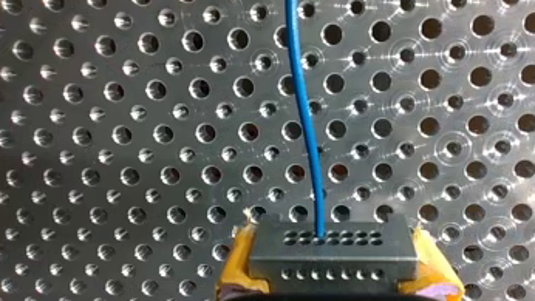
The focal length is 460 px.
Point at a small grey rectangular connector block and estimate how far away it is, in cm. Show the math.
Position in the image: (357, 261)
Edges: (251, 257), (416, 255)
Span in pixels = sqrt((416 - 251)^2 + (257 - 255)^2) = 165 px
True span: about 4.1 cm
Depth = focal length * true span / span in pixels = 460 * 4.1 / 165 = 11.4 cm
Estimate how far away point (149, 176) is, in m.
0.22
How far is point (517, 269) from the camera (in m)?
0.22
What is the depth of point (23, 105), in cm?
21.9
